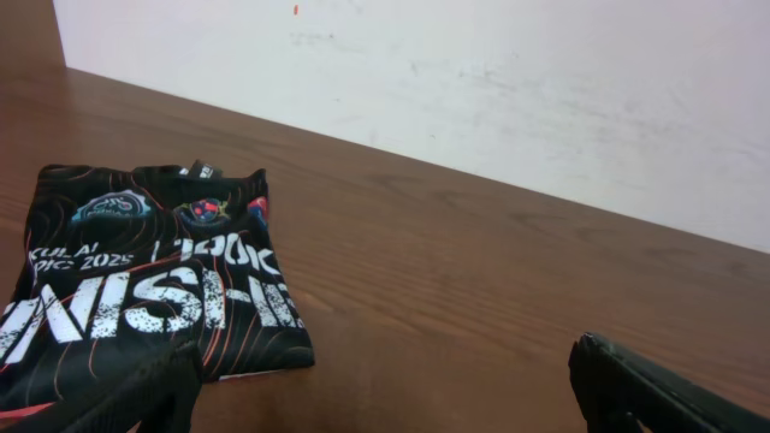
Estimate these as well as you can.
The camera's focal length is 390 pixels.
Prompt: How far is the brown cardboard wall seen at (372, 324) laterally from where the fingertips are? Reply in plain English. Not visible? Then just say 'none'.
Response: none

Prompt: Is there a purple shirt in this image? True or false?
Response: false

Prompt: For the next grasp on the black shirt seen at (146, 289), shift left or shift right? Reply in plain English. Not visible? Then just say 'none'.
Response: Left, I think.

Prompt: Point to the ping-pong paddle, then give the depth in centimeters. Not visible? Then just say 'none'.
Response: none

